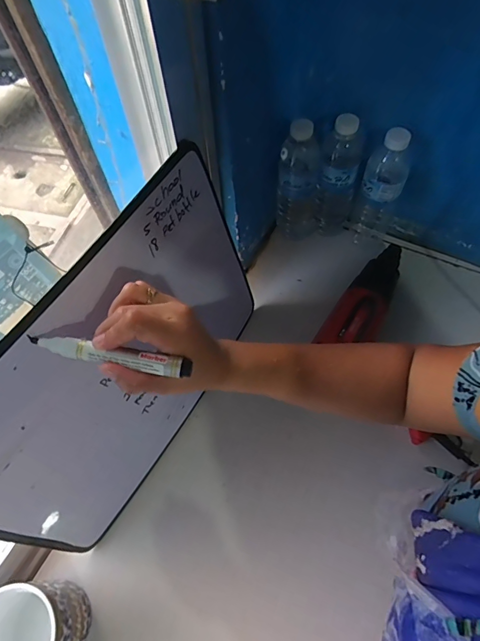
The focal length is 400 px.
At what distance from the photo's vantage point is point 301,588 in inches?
18.41

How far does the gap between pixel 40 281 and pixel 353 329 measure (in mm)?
378

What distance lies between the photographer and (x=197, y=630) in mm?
438

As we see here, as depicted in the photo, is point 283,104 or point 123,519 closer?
point 123,519

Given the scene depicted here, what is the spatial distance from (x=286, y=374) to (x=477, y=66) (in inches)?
16.83

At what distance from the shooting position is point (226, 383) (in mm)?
367

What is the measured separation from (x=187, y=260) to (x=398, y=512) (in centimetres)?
31.9

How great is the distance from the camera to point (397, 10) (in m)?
0.49

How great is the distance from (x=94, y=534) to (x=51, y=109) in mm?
567

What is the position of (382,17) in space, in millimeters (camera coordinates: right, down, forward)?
(181, -384, 508)

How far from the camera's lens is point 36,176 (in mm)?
2195

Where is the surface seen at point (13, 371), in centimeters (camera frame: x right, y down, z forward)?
(-17.7, 4.0, 31.2)

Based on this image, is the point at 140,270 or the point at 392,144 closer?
the point at 140,270

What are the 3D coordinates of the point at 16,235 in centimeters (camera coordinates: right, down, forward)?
(-16.2, -6.2, 29.0)

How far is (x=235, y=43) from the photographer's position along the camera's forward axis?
0.50 meters

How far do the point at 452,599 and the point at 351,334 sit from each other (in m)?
0.32

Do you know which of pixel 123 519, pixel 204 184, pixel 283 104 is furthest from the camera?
pixel 283 104

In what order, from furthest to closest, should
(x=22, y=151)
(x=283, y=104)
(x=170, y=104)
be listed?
(x=22, y=151) > (x=283, y=104) > (x=170, y=104)

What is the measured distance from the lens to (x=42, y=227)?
2.00m

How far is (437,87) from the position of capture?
517mm

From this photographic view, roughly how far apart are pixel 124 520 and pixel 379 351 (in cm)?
36.3

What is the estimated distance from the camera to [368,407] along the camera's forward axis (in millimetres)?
394

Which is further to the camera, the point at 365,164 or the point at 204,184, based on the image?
the point at 365,164
